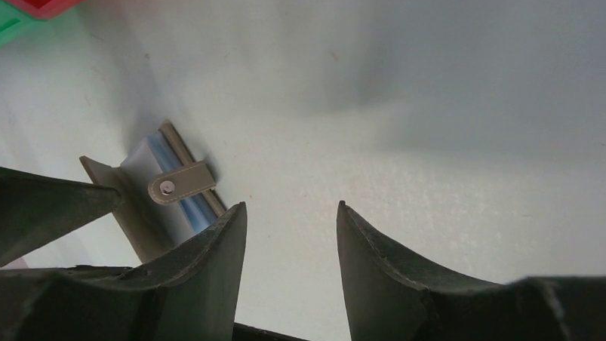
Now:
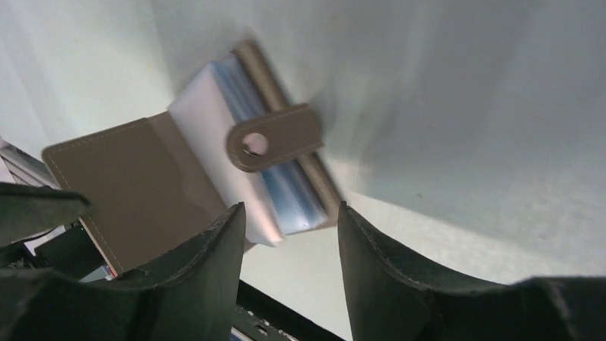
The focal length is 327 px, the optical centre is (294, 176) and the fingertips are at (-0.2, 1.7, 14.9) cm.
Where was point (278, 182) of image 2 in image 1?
[191, 208]
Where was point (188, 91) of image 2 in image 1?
[132, 155]
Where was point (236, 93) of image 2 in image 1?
[162, 155]
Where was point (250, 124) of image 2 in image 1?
[163, 175]
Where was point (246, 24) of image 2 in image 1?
[167, 114]
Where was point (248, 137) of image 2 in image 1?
[163, 183]
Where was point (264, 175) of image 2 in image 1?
[183, 205]
